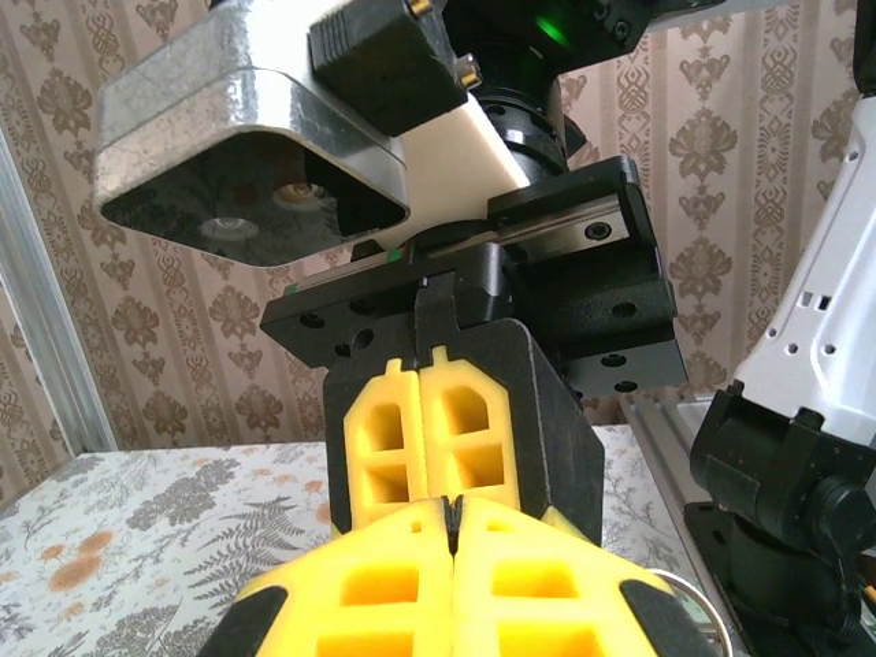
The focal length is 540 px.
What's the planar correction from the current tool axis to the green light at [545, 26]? Move the gripper 32 mm to the right and 86 mm up.
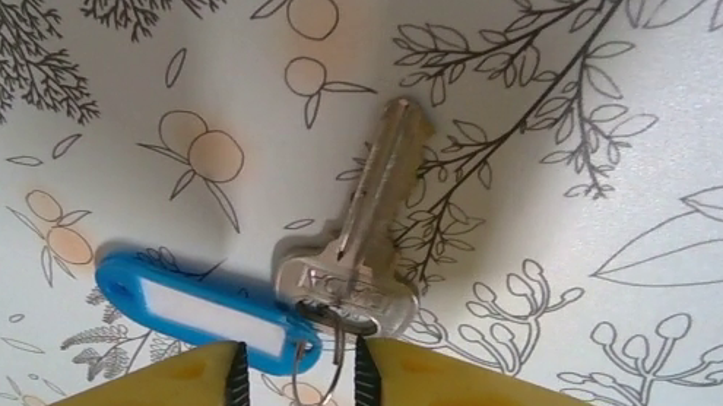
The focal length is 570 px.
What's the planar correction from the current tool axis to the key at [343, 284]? Move the gripper 8 mm to the right and 7 mm up.
